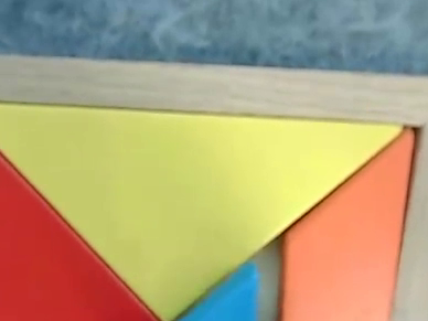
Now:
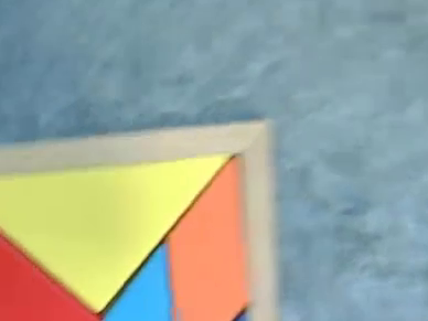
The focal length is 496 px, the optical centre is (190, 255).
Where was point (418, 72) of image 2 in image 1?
out of view
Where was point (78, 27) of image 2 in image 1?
out of view
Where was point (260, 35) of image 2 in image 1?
out of view
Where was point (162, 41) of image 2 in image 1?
out of view
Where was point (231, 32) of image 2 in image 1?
out of view
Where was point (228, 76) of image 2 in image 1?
out of view
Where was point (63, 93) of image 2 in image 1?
out of view
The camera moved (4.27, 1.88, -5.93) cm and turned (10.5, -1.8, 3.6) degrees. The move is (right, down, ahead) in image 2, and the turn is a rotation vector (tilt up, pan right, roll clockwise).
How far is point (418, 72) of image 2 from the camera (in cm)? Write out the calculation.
Match in image 1: out of view, so can't triangulate
Estimated depth ≈ 16.3 cm
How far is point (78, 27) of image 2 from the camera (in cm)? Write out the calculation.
Match in image 1: out of view, so can't triangulate
Estimated depth ≈ 17.1 cm
